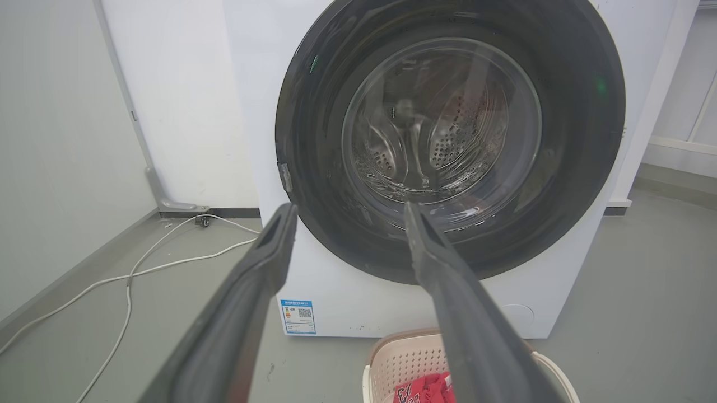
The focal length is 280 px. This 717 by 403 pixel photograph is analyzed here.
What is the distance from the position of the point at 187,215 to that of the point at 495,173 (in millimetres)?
1231

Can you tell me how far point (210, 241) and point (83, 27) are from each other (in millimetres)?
815

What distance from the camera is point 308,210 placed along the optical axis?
17.83 inches

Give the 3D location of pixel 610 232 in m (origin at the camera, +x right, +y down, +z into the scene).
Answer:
(0.972, 0.141, 1.014)

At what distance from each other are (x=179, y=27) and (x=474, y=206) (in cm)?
105.4

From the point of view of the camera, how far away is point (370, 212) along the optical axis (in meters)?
0.50

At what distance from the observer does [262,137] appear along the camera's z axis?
1.427 ft

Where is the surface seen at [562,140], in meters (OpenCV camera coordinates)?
(0.300, -0.081, 0.391)

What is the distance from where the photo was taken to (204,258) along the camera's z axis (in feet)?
3.21

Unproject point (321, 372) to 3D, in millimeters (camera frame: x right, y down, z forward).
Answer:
(-76, 391, 602)

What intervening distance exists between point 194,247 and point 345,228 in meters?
0.84

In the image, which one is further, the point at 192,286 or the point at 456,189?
the point at 192,286

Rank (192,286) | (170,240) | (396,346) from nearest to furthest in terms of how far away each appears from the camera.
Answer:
(396,346)
(192,286)
(170,240)

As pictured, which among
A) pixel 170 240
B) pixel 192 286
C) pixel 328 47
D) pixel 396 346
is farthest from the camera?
pixel 170 240

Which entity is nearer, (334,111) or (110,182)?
(334,111)

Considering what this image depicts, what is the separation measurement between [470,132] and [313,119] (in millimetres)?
271

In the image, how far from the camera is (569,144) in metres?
0.39

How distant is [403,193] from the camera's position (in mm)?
525

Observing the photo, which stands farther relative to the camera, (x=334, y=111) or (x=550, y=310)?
(x=550, y=310)

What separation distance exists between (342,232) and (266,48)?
30.3 cm

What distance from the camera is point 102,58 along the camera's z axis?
88.6 cm

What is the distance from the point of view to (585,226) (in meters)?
0.48

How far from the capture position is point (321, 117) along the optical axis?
1.324 ft
